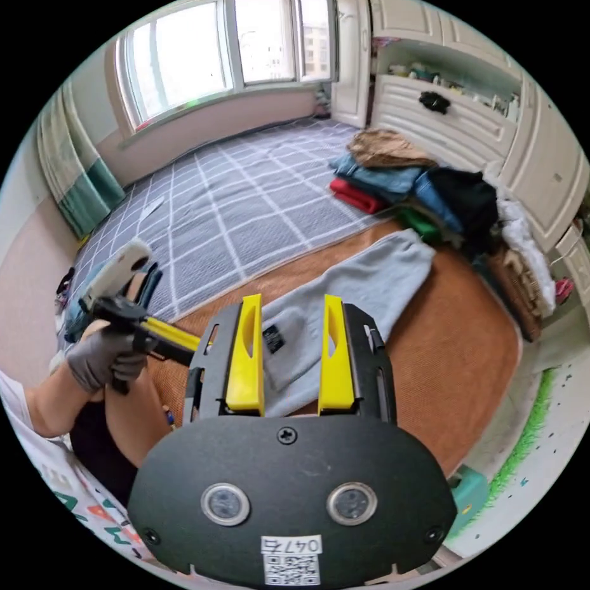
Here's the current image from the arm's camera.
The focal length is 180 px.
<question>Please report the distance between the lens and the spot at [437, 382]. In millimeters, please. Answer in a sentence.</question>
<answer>The spot at [437, 382] lies at roughly 269 mm from the camera.</answer>
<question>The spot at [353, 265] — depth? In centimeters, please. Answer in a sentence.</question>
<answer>From where the picture was taken, the spot at [353, 265] is about 41.3 cm away.</answer>
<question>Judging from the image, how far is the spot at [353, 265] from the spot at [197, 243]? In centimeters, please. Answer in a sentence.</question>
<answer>A straight line from the spot at [353, 265] to the spot at [197, 243] would be 46.0 cm long.</answer>
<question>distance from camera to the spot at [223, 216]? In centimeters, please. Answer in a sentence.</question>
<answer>The depth of the spot at [223, 216] is 55.2 cm.</answer>
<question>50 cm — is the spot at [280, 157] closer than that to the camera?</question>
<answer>No</answer>
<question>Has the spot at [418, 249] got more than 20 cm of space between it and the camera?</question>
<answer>Yes</answer>
